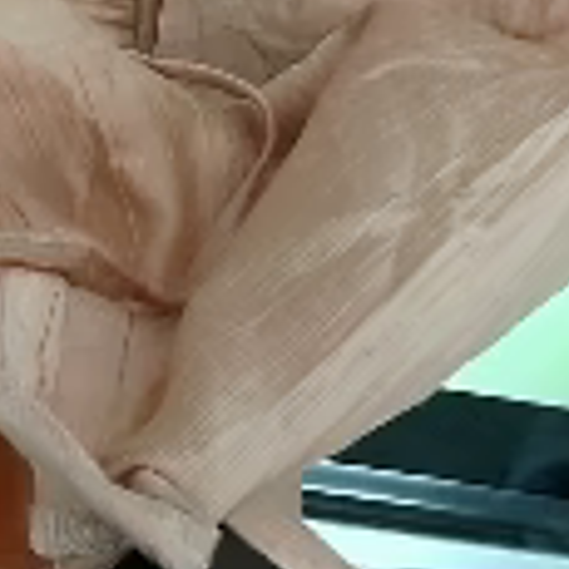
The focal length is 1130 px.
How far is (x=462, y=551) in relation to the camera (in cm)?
42.7

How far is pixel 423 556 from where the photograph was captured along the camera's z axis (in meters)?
0.425

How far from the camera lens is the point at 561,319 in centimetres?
42.8

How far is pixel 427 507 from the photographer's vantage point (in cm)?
42.6

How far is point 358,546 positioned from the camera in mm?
422

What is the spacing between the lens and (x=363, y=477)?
1.386ft

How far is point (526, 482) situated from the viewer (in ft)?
1.425

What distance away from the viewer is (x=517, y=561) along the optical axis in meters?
0.429
